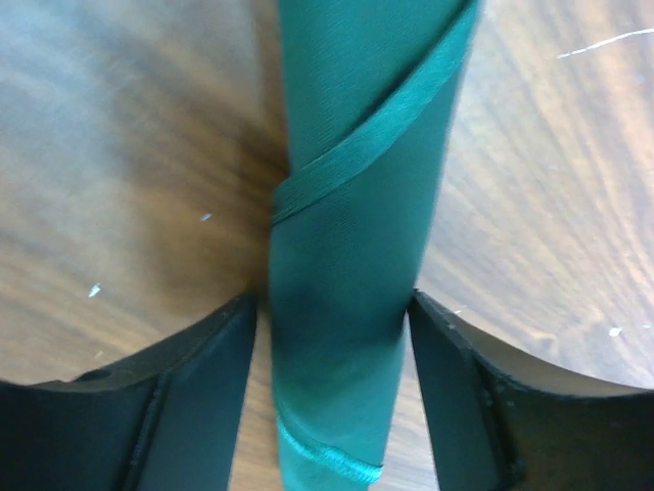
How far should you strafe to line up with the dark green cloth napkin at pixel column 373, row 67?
0.011 m right.
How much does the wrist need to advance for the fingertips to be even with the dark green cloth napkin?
Approximately 0.014 m.
